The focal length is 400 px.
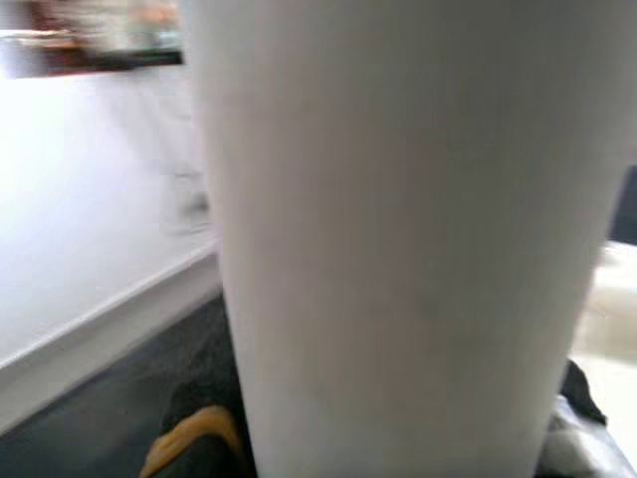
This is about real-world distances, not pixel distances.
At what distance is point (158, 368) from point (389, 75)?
0.277 meters

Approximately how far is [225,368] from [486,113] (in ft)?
0.185

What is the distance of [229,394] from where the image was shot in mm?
69

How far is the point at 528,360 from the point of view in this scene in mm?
61

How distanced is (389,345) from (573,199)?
3.0 cm

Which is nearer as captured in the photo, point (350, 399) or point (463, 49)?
point (463, 49)

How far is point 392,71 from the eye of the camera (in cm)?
4.3

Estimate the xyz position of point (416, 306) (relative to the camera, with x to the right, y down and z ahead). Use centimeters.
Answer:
(1.3, 0.9, 5.3)

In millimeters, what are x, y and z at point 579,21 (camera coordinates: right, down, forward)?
(27, -22, 43)

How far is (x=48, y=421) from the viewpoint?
23.6 cm

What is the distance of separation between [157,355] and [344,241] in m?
0.273

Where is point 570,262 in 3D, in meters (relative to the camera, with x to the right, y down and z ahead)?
(0.034, 0.004, 0.054)

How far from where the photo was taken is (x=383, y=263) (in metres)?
0.051

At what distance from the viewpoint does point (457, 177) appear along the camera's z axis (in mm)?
46

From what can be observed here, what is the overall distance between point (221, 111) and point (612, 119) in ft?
0.154

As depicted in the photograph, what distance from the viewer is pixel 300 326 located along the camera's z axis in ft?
0.195

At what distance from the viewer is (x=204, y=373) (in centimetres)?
6.9

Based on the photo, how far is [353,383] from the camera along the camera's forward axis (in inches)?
2.39
